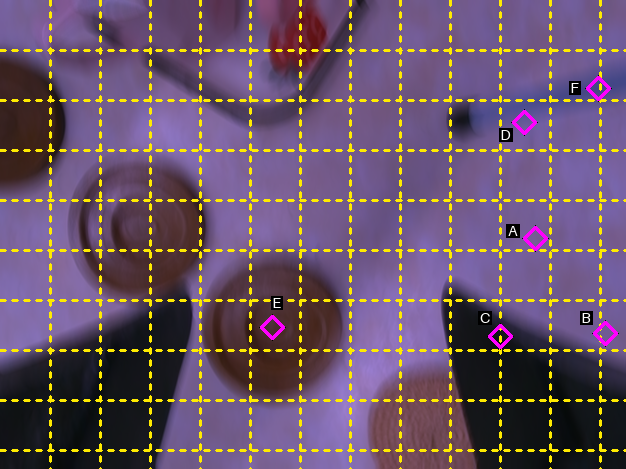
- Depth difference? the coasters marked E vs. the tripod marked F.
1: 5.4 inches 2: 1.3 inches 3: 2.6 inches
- 1
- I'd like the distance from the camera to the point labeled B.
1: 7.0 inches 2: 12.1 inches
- 2
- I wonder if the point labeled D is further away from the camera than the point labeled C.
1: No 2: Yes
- 2
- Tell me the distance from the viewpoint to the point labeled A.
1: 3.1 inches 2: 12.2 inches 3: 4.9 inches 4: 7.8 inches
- 2
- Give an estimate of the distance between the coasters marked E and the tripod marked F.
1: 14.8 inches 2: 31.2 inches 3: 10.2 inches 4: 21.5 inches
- 3
